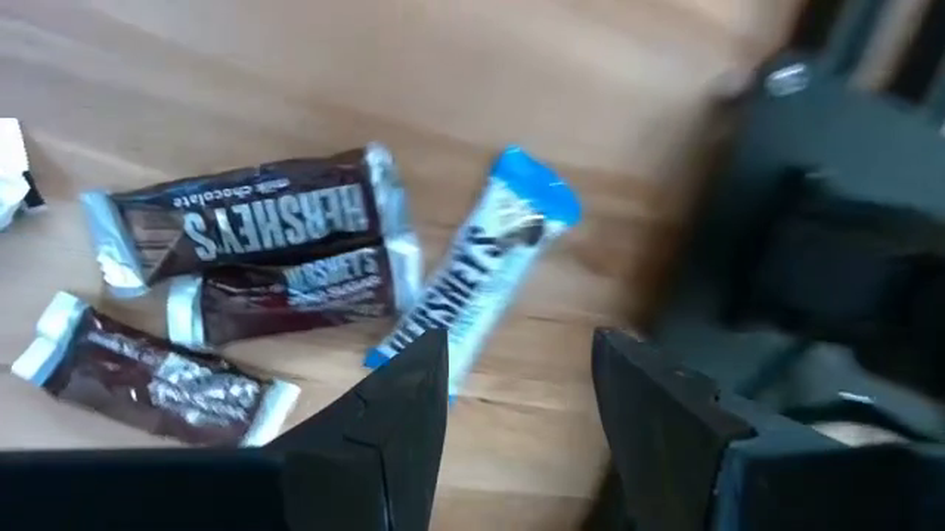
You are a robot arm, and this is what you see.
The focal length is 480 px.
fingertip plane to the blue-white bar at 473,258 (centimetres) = 7
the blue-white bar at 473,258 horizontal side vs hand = left
